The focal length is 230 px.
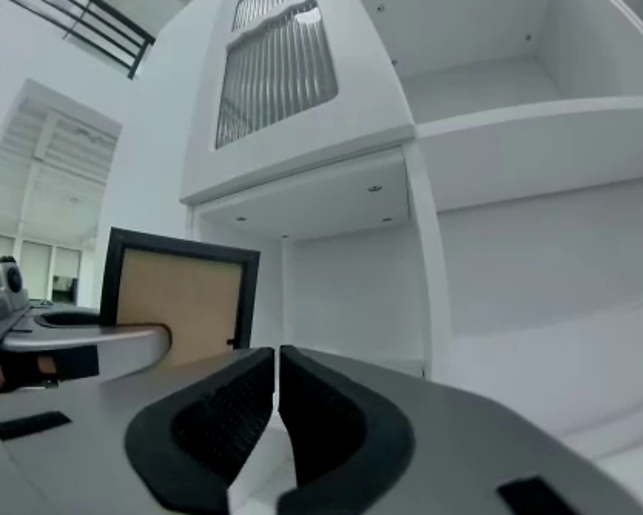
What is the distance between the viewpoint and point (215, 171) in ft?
0.86

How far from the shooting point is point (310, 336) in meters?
0.47

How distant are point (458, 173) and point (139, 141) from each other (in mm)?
1525

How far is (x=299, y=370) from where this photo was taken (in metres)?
0.10

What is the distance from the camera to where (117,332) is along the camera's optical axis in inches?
3.83

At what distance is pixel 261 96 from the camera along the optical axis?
0.26 meters

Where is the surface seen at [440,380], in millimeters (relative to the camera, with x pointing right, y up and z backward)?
(94, -95, -170)

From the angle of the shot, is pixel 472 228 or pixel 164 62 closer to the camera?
pixel 472 228

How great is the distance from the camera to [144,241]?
130mm

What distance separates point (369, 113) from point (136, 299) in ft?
0.82

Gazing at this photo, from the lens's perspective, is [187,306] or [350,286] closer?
[187,306]

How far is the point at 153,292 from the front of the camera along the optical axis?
0.14m

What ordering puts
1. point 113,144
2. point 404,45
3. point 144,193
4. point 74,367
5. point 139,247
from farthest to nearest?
1. point 113,144
2. point 144,193
3. point 404,45
4. point 139,247
5. point 74,367

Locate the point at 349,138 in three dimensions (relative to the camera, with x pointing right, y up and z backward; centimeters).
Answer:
(2.9, 11.0, -20.1)

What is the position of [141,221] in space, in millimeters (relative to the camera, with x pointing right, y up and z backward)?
(-807, 150, -841)

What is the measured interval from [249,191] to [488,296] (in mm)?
426

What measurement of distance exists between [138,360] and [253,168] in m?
0.21

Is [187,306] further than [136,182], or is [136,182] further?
[136,182]

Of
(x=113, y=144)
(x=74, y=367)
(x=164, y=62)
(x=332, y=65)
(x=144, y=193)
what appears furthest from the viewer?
(x=113, y=144)

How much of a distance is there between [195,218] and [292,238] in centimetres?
20.9

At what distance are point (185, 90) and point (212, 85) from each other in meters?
0.90

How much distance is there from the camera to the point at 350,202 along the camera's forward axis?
0.30 meters

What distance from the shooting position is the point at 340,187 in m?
0.25
